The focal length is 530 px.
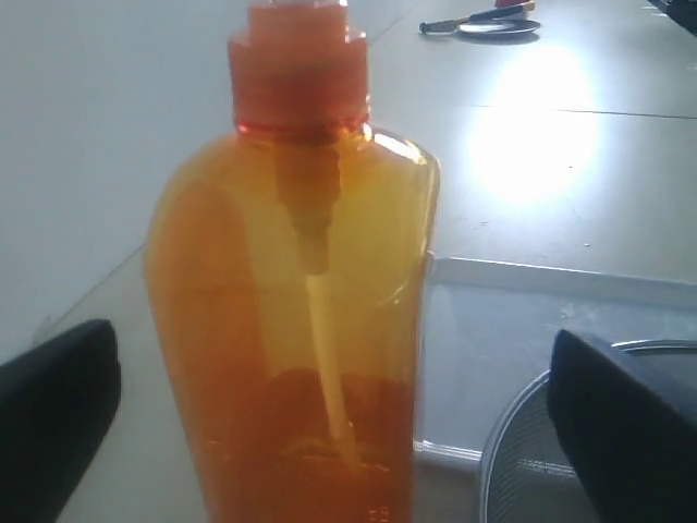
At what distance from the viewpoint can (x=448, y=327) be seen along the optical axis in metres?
0.38

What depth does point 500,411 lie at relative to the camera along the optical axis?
318mm

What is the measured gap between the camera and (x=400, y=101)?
0.82 metres

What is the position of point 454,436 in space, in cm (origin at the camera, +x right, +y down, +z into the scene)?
(6.1, 11.3, 30.5)

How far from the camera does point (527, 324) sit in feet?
1.25

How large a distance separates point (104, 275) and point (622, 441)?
0.42 metres

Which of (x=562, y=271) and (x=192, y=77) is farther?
(x=192, y=77)

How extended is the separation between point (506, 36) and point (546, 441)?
1.08 m

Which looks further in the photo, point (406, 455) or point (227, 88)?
point (227, 88)

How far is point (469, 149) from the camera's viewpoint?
65.2 centimetres

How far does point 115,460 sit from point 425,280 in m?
0.24

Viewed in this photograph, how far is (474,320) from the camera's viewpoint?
38.4 cm

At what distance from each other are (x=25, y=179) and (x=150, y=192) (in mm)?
130

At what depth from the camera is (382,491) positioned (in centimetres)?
27.9

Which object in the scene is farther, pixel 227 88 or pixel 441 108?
pixel 441 108

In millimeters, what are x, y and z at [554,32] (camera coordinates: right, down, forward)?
(459, -451, 1191)

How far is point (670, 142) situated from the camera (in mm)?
649

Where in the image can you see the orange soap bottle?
[294,326]
